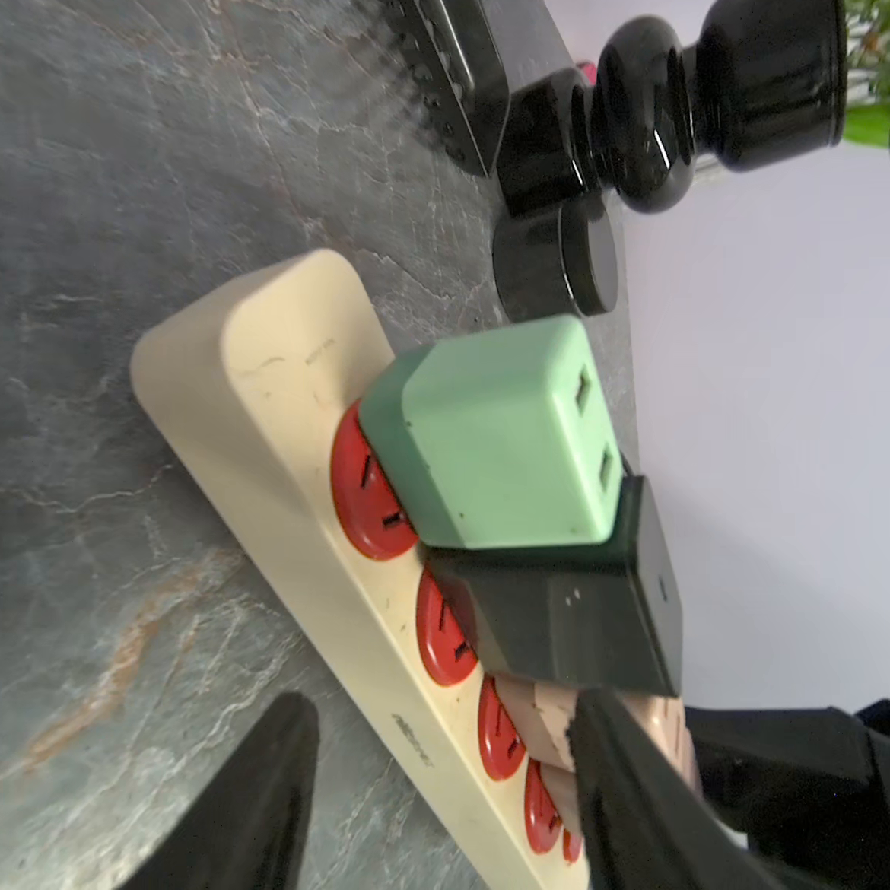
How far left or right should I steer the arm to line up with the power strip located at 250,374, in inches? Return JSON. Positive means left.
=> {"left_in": 1.3}
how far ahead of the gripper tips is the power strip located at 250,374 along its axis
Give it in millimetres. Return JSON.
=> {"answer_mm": 25}
